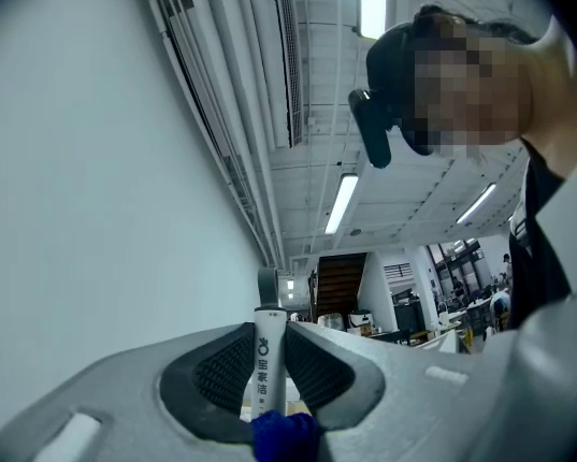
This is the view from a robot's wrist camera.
> What's the z-distance of the point at <214, 106> from the camera (metres)?
approximately 1.06 meters
> Where along the depth axis is the point at <354, 273>, counting from the camera (metres)?
approximately 4.24 meters
> What's the spatial distance between the point at <306, 165> and the point at <327, 290> (metres)?
approximately 3.55 meters
> What depth does the camera see the point at <417, 204> at (metres)?
approximately 2.81 meters
> Based on this photo, what's the distance between the point at <214, 106> and the point at <417, 204> (metres)?
approximately 3.59 meters
